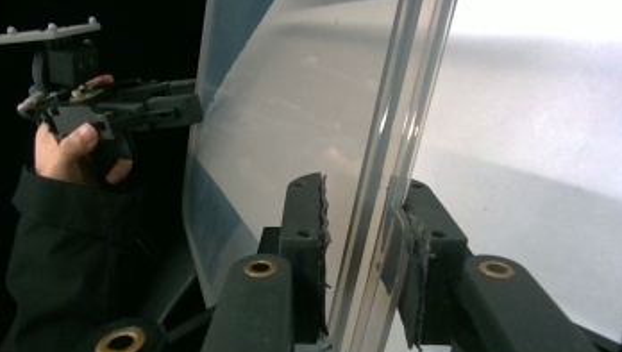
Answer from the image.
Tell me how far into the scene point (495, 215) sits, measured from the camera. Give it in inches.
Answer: about 4.3 inches
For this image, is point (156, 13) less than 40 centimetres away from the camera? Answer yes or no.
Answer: no
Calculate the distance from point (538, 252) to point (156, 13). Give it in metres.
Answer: about 1.028 metres
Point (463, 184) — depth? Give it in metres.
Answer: about 0.123 metres
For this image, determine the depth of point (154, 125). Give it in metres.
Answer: about 0.329 metres
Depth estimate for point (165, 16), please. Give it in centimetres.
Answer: about 94.9 centimetres
